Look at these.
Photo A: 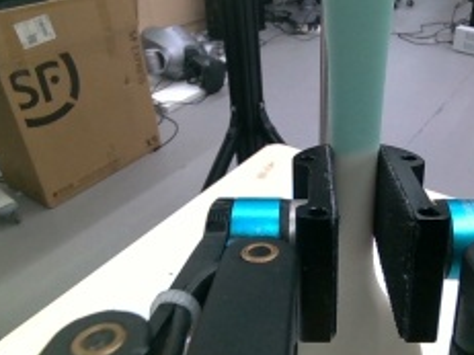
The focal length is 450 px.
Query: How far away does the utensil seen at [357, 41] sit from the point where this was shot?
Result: 0.08 meters
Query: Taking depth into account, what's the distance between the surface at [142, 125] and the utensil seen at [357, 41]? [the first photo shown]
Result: 1.88 meters
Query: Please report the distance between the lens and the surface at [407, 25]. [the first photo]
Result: 3.49 meters
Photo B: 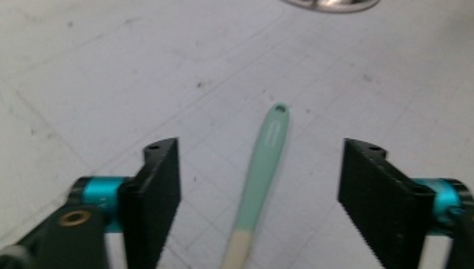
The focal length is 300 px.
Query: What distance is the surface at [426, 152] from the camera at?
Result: 0.22 meters
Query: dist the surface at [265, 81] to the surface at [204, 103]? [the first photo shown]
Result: 0.52 meters
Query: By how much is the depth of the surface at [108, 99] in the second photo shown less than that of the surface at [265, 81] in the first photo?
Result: 2.47 meters
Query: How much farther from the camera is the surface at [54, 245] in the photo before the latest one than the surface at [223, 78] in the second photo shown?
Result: 1.28 meters
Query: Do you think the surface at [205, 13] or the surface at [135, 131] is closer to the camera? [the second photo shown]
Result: The surface at [135, 131]
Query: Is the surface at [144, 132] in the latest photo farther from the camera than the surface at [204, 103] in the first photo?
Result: No
